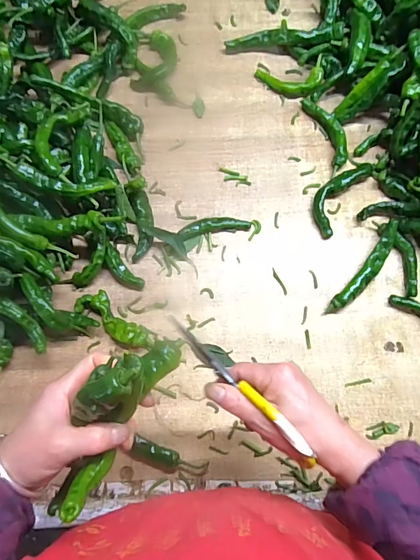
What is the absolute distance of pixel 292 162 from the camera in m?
0.600

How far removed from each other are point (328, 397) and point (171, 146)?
0.425 metres

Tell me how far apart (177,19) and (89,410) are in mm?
647

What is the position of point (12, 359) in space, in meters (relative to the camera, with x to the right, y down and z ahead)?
(-0.259, 0.104, 0.518)

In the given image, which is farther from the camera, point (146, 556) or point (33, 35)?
point (33, 35)

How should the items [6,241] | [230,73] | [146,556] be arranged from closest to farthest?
1. [146,556]
2. [6,241]
3. [230,73]

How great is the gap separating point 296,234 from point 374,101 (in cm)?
22.6

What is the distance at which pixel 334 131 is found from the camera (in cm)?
59.3

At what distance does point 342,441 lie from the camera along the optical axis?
1.060 ft

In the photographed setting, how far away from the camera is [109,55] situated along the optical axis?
1.982 ft

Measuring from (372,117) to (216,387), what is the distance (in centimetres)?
51.8

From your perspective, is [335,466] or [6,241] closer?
[335,466]

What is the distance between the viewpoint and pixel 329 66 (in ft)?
2.036

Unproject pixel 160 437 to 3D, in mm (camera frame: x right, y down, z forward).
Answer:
(-63, 200, 502)

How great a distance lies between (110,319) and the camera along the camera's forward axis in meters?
0.512

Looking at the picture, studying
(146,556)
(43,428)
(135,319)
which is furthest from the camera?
(135,319)

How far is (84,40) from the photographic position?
63.2 cm

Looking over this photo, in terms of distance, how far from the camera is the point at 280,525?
0.289 metres

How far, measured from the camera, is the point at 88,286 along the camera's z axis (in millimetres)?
541

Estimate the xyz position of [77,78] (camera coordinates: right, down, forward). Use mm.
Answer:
(-199, -303, 594)

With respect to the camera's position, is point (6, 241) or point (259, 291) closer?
point (6, 241)

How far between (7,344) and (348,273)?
463mm

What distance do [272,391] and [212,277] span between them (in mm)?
236
